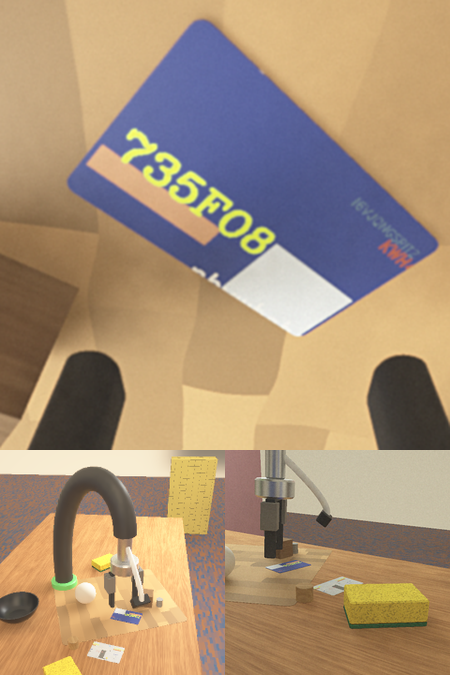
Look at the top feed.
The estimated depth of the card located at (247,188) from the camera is 11.0 cm.
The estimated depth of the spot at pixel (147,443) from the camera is 19.0 cm.
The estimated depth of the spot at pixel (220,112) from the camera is 9.8 cm.
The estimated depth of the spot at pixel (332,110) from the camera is 9.7 cm.
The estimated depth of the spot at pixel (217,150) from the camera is 10.4 cm.
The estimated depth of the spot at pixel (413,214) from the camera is 11.3 cm.
